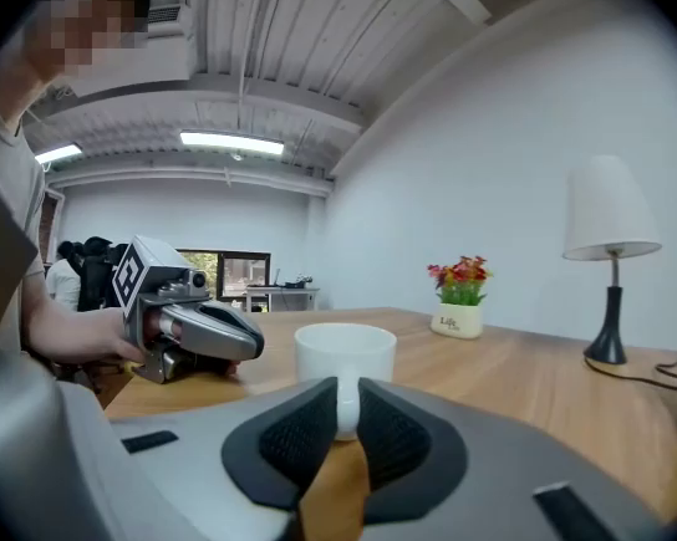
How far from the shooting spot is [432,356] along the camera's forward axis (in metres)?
0.279

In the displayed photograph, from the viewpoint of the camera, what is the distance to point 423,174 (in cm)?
131.3

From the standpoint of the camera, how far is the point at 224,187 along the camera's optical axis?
294.4 centimetres

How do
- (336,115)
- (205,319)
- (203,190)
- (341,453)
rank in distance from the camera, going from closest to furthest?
(341,453), (205,319), (336,115), (203,190)

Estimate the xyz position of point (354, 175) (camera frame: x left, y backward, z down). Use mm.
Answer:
(-198, -2353, -1250)

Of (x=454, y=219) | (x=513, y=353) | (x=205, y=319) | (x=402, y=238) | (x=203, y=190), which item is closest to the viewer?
(x=205, y=319)

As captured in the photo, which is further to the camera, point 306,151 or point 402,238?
point 306,151

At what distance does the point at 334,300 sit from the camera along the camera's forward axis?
2648 mm

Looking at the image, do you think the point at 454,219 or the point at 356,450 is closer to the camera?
the point at 356,450

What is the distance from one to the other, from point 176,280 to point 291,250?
331.8cm

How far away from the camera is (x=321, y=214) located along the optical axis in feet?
10.847

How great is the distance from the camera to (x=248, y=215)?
10.235ft

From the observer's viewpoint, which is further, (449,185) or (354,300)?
(354,300)

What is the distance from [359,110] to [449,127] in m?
1.437

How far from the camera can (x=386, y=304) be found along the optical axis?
5.432ft

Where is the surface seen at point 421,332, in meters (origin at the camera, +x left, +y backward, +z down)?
(-0.207, -0.430, 0.154)

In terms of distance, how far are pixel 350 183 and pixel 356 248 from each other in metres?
0.964

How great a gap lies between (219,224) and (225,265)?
2.383ft

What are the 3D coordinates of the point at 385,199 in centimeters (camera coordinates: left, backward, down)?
(-44.8, -174.7, -69.3)

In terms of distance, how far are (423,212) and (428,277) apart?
500 mm

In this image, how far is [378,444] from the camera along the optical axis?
7.3 centimetres

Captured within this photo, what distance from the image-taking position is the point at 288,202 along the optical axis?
337.6 centimetres

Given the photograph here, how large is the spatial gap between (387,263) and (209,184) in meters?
3.300
